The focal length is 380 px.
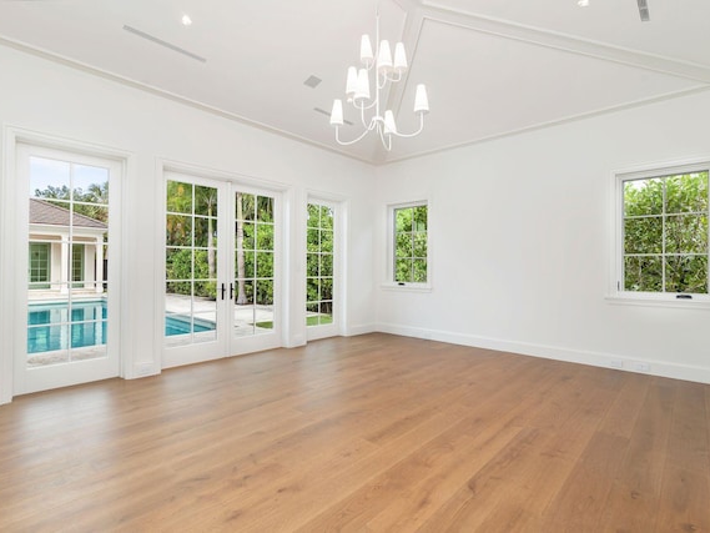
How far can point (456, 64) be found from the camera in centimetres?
432

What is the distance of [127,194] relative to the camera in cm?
406

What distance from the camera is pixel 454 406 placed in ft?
10.7

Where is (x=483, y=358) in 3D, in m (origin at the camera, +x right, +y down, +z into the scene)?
(1.67, 1.20, 4.89)

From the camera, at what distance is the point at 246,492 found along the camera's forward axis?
2.02 meters

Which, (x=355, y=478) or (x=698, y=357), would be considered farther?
(x=698, y=357)

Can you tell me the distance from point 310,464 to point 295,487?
240 mm

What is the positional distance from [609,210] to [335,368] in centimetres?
375

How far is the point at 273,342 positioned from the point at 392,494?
3784mm

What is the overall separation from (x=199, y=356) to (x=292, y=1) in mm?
3967

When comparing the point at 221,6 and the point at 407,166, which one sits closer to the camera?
the point at 221,6

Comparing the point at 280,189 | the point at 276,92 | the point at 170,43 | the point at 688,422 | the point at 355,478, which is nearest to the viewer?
the point at 355,478

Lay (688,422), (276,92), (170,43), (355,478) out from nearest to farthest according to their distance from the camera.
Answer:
(355,478) < (688,422) < (170,43) < (276,92)

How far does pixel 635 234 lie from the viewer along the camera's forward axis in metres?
4.42

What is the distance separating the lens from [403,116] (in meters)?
5.45

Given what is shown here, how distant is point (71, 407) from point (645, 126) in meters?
6.37

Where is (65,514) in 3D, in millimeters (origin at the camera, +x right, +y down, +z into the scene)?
(-1378, 1183, 1834)

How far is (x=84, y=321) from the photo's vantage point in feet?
12.8

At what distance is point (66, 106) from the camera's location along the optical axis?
12.0ft

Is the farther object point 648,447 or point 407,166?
point 407,166

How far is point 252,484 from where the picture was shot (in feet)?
6.86

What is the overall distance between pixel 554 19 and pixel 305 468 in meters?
4.24

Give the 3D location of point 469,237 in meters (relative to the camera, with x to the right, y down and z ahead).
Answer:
(1.73, -0.43, 5.71)
